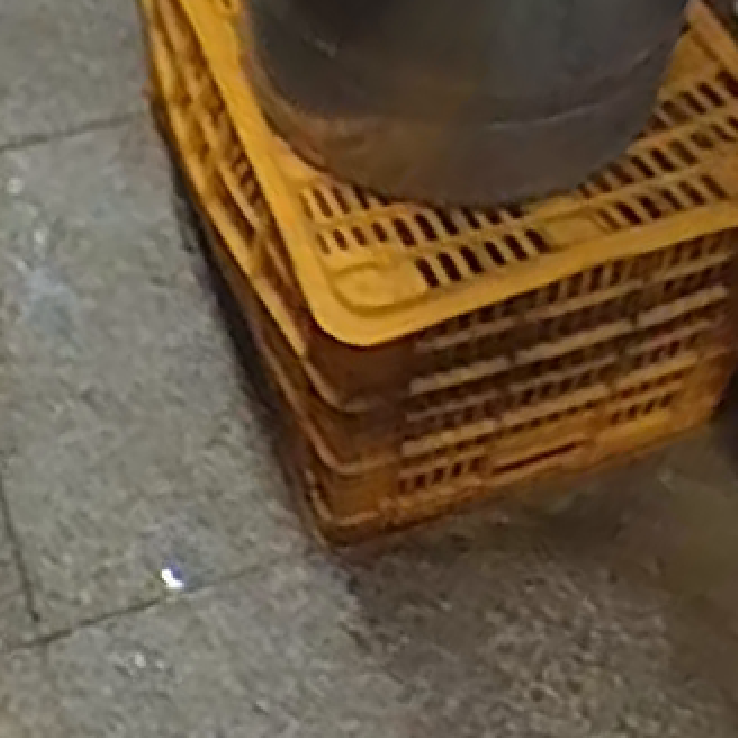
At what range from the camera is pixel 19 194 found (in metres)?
1.726

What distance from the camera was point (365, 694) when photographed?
4.586 ft

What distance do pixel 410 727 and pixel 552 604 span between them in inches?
7.77

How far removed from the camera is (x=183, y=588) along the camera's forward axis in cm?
144.3

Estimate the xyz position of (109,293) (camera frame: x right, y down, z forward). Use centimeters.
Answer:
(-30.2, -8.8, 164.5)

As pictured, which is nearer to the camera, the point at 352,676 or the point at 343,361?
the point at 343,361

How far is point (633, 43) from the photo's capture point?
1.194 m

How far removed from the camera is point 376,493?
4.585ft

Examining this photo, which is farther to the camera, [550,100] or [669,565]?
[669,565]

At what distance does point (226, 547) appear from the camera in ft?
4.833

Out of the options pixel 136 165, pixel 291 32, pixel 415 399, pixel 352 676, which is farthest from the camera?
pixel 136 165

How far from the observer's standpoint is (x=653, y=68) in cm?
125.0

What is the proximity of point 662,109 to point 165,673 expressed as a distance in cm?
71.9

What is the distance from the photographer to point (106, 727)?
1357 millimetres

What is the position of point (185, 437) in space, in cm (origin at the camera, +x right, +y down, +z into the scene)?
(-20.0, 7.5, 154.5)

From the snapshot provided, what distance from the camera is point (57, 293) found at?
164.2 centimetres

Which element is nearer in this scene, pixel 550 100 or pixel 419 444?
pixel 550 100

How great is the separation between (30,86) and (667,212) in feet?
3.082

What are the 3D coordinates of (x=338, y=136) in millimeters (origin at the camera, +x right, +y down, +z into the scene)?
(-26, -200, 1216)

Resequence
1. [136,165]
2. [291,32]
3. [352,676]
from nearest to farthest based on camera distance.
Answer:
[291,32]
[352,676]
[136,165]

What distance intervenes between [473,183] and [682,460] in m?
0.473

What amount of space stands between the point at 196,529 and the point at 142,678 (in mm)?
168

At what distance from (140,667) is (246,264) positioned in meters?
0.418
